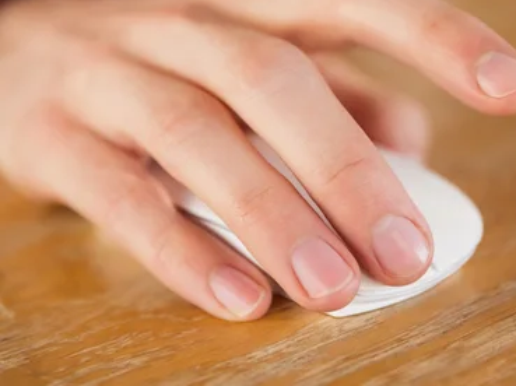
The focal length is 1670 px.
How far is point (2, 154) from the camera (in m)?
0.486
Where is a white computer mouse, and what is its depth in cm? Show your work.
Location: (421, 189)
Edges: (175, 203), (480, 239)
Size in the image = √((480 - 175)² + (239 - 203)²) = 307 px
Physical size ≈ 7.8 cm
Distance from the camera = focal length · physical size / size in the image = 1670 · 7.8 / 307 = 42.4 cm
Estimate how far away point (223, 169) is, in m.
0.420
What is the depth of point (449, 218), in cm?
42.5
